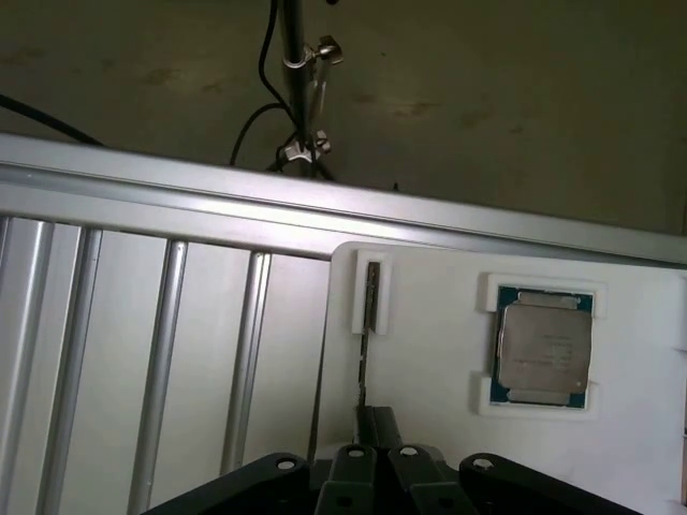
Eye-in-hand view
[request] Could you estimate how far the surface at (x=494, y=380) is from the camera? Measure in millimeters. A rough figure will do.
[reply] 190mm.
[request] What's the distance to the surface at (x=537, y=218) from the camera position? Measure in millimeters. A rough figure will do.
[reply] 214mm.
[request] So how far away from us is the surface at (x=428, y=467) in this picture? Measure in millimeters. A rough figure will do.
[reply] 102mm.
